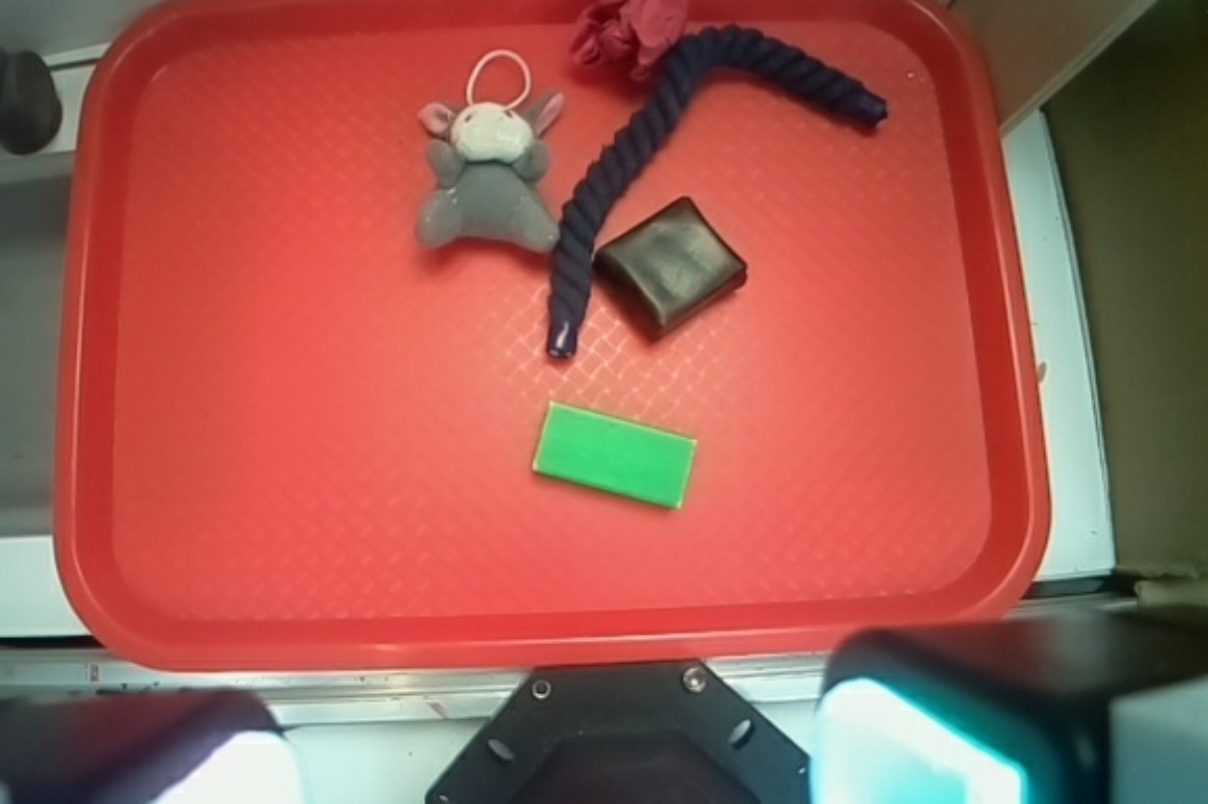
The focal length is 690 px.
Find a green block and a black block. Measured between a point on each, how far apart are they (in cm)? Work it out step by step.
Green block: pixel (615, 455), depth ≈ 27.9 cm
Black block: pixel (667, 265), depth ≈ 27.4 cm
Gap in the image plane ≈ 7.8 cm
Depth gap = 27.9 − 27.4 = 0.5 cm
Straight-line distance = √(gap in the image plane² + depth gap²) = √(7.8² + 0.5²) = 7.8 cm
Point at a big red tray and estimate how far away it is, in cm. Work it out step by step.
Location: (353, 548)
Edges: (66, 327), (1023, 309)
Span in the image = √((1023 − 66)² + (327 − 309)²) = 957 px
Actual span ≈ 40.2 cm
Depth = focal length × actual span ÷ span in the image = 690 × 40.2 ÷ 957 = 29.0 cm
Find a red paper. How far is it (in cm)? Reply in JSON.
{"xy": [632, 7], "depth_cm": 27.1}
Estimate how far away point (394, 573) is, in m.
0.281
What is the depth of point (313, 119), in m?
0.295
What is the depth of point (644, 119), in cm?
28.6
